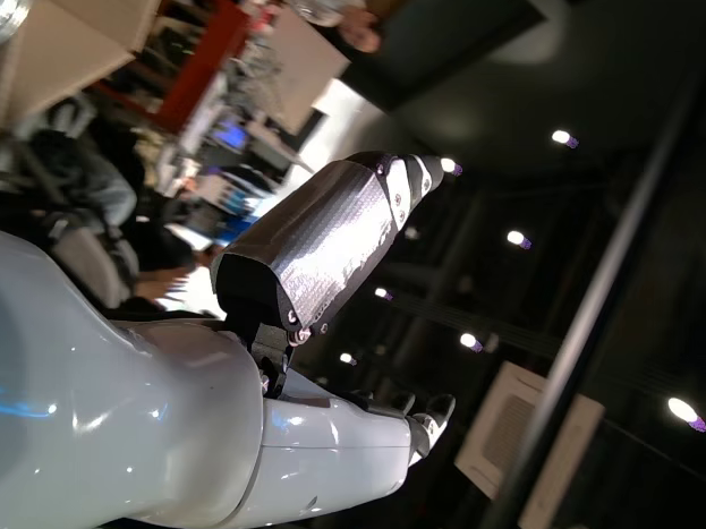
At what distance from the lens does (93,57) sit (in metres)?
0.423

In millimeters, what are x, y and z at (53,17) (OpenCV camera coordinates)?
(-283, -234, 423)

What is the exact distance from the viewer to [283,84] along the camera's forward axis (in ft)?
5.936

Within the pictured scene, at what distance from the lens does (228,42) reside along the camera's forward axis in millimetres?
1261

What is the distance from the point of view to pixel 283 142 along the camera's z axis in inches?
86.37

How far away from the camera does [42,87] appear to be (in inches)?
13.67

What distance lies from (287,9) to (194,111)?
27.42 inches

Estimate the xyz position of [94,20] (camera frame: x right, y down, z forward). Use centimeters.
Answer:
(-26.1, -24.6, 45.0)

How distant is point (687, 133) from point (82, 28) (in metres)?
0.823

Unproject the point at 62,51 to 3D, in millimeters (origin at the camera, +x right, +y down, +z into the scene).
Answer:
(-259, -191, 398)

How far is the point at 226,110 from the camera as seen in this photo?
169.9 centimetres

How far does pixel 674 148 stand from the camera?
67.7cm

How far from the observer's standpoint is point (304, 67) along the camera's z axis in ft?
5.832

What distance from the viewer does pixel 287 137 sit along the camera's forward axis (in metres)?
2.211
